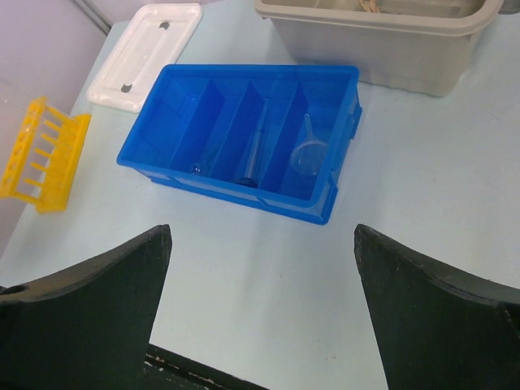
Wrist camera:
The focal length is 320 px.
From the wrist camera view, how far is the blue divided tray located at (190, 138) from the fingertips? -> Around 40 cm
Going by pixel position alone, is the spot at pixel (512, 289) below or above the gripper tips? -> Below
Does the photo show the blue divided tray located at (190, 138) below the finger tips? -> No
